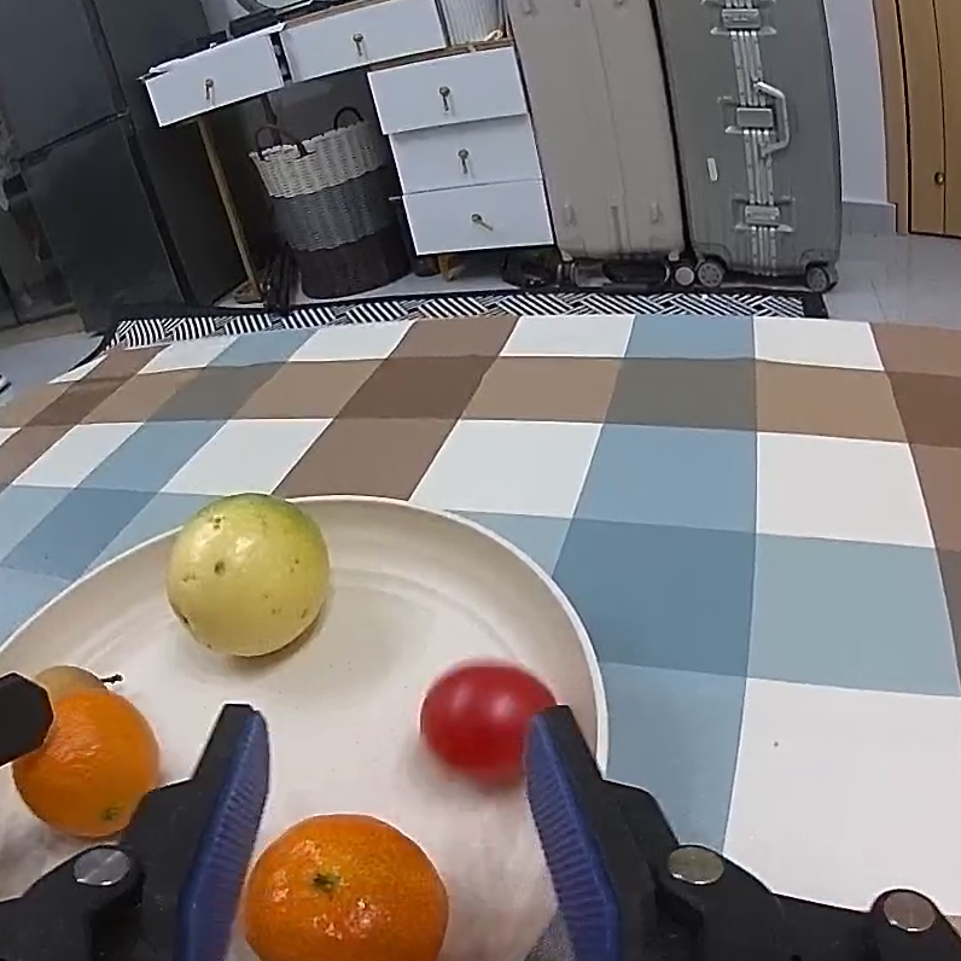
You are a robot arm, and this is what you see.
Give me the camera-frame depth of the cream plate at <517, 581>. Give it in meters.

approximately 0.223 m

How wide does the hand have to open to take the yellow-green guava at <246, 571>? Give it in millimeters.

approximately 54 mm

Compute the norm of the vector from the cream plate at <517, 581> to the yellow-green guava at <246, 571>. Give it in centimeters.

approximately 8.3 cm

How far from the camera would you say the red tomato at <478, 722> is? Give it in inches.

approximately 7.1 in

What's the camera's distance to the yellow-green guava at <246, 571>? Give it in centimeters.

approximately 22.5 cm

